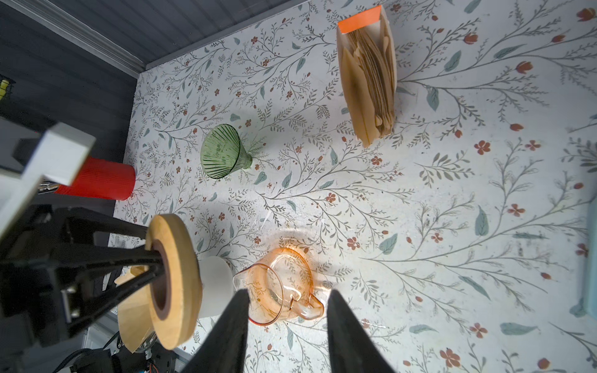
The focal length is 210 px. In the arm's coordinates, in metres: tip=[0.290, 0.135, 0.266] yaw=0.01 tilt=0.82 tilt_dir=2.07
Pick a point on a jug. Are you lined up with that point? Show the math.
Jug: at (276, 280)
Going straight down, the gripper lands at: (363, 254)
Error right in the picture ≈ -0.151 m
Error up in the picture ≈ -0.045 m
Picture right, in the arm's axes = (cos(yaw), sin(yaw)) = (cos(0.01), sin(0.01)) = (1.000, 0.010)
Picture up, in the arm's axes = (-sin(yaw), cos(yaw)) = (-0.010, 1.000)
Move = error right × picture right + error up × picture up = -0.151 × (1.000, 0.010) + (-0.045) × (-0.010, 1.000) = (-0.151, -0.047) m
New position = tip + move = (0.290, 0.135) + (-0.151, -0.047) = (0.139, 0.088) m
Distance to move = √((-0.151)² + (-0.047)²) = 0.158 m
Lined up (within 0.02 m)? 0.158 ≥ 0.02, so no
